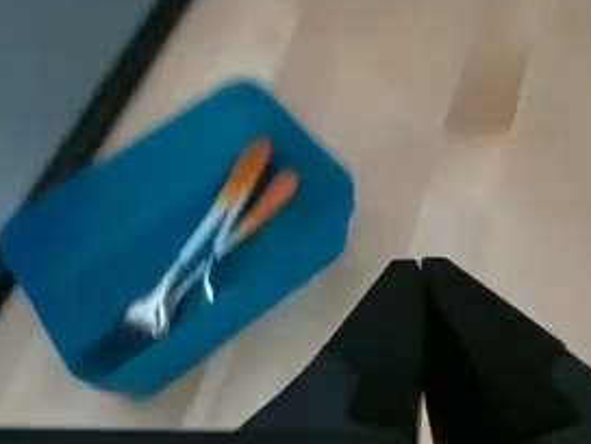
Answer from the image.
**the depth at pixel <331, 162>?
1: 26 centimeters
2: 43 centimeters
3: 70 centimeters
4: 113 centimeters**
2

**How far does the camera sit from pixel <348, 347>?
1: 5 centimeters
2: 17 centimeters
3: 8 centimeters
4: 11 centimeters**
3

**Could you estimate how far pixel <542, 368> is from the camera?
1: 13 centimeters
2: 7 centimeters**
2

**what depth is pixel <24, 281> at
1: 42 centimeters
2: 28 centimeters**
1

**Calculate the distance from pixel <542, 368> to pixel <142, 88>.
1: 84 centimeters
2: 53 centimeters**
2

